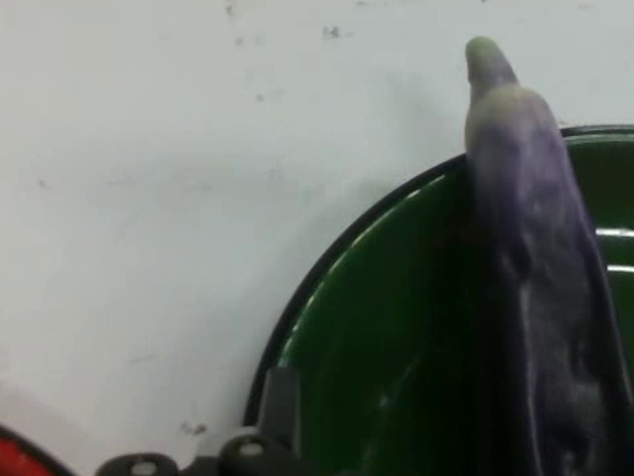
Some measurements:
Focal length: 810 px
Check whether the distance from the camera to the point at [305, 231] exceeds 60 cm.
Nope.

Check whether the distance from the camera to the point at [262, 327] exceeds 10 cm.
Yep.

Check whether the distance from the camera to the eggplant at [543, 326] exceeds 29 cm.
Nope.

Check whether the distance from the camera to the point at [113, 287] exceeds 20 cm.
Yep.

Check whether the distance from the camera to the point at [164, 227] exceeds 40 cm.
Nope.

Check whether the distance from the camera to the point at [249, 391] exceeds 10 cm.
Yep.

